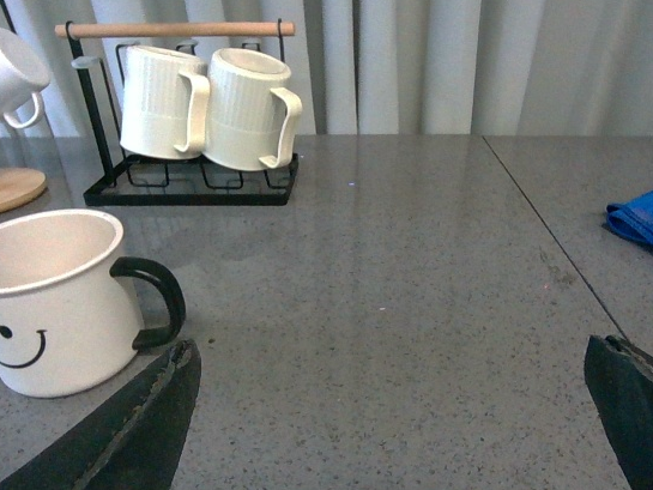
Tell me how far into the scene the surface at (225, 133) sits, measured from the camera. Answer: 46.1 cm
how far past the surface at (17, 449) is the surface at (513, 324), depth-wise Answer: 7.9 cm
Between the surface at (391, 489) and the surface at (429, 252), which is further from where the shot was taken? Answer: the surface at (429, 252)
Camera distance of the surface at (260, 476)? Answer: 24.7 cm
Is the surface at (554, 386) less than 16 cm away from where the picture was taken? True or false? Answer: false
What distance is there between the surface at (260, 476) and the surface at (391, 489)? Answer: 6.7 cm
